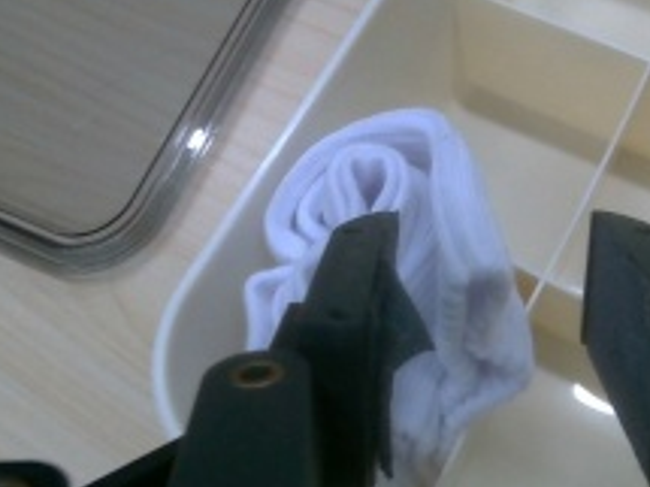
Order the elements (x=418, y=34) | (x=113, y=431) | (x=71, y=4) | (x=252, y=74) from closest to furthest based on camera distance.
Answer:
(x=418, y=34), (x=113, y=431), (x=252, y=74), (x=71, y=4)

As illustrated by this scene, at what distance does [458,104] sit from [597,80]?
5.0 centimetres

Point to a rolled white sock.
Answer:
[470, 279]

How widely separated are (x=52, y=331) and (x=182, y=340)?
0.120 meters

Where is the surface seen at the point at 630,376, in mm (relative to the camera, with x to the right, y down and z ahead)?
(39, 17, 80)

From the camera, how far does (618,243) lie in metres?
0.086

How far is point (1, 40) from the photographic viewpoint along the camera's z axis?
273 millimetres

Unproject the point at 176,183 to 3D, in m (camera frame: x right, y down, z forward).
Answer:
(-0.049, -0.021, 0.235)

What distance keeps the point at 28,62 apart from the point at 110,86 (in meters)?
0.037

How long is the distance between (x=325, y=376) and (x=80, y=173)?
195mm

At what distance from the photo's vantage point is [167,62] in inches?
9.93

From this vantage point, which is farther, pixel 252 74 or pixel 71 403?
pixel 252 74

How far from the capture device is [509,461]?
18.2cm

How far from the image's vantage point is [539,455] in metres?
0.180

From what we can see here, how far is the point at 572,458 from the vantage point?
0.177m

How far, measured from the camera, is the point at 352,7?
242 millimetres

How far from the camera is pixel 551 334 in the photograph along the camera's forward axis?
0.608 ft

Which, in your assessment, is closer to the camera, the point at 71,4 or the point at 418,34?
the point at 418,34
